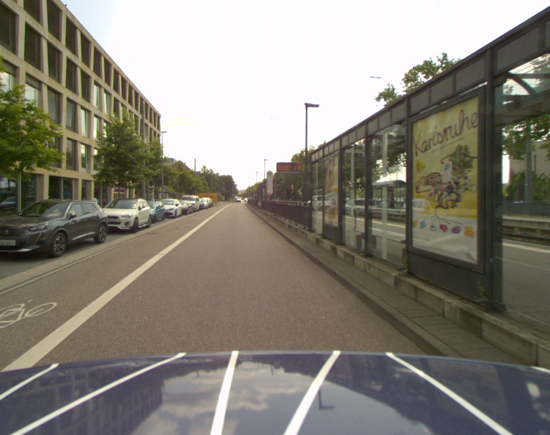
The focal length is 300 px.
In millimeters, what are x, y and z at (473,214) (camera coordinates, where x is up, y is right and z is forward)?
(45, 1968, 3348)

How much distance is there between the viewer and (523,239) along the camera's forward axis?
1451 centimetres

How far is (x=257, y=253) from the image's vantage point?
8980 millimetres

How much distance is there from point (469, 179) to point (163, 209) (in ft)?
63.6

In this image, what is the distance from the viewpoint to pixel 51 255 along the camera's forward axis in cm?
720

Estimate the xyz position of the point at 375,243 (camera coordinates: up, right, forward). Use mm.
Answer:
(-461, 1785, 5875)

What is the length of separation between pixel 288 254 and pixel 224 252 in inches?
77.6

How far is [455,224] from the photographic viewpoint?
3603 millimetres

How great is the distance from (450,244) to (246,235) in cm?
986

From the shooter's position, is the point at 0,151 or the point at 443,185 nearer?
the point at 443,185

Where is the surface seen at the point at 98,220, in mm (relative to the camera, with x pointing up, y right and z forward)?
(-111, -6217, 9774)

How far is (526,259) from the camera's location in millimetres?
6663

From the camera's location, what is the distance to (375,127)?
17.6 ft

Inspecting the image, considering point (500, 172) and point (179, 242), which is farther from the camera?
point (179, 242)

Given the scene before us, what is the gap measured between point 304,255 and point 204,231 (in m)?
8.15

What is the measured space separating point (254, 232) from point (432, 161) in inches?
425

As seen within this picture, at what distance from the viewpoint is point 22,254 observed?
6680 millimetres

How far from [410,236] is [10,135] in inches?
532

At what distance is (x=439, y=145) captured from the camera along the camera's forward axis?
381 centimetres

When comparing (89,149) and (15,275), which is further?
(89,149)

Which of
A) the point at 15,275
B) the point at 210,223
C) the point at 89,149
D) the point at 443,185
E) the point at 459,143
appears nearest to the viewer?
the point at 459,143

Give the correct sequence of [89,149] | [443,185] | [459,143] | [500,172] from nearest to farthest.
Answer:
[500,172], [459,143], [443,185], [89,149]

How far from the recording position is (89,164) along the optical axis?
29.5 meters
